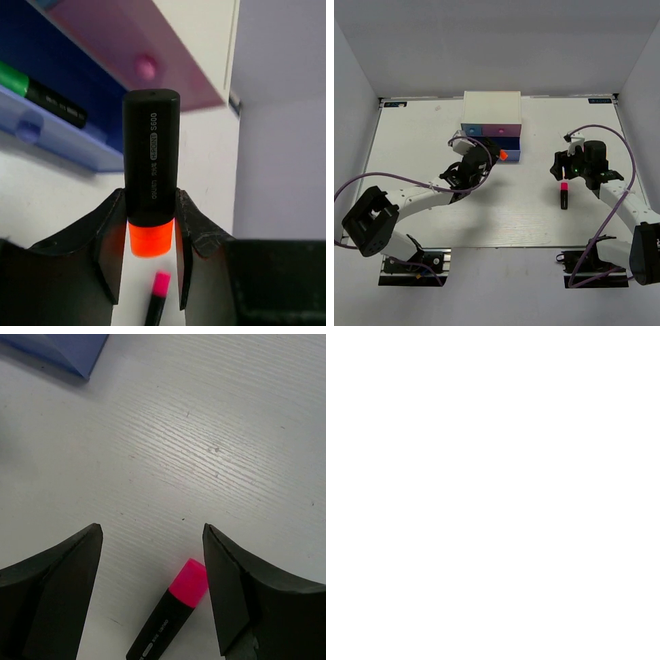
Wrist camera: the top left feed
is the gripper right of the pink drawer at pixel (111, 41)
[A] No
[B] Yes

[B]

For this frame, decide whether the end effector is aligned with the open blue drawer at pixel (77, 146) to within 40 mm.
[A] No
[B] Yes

[A]

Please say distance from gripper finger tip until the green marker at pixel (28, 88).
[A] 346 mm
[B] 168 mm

[B]

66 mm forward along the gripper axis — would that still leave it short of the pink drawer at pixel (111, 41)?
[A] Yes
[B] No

[A]

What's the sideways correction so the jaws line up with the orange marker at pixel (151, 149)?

Right 1 mm

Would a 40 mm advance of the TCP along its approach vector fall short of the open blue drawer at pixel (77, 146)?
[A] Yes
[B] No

[A]

